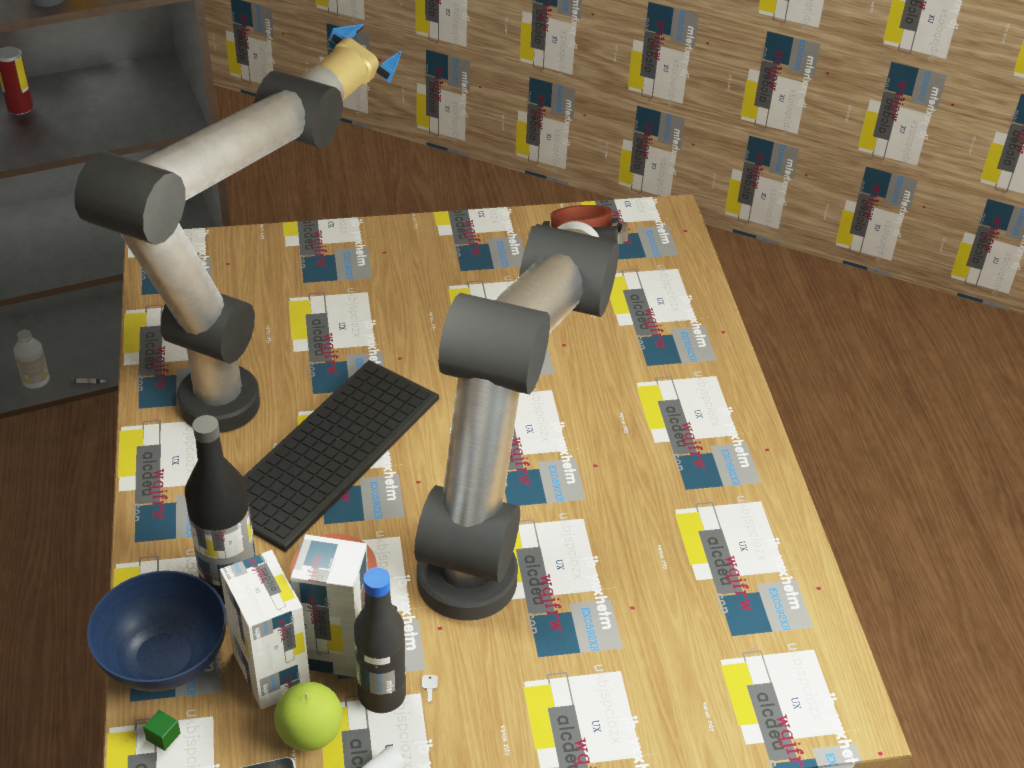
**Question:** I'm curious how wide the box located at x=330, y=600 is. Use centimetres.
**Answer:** 7

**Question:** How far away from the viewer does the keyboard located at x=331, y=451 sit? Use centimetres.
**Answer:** 216

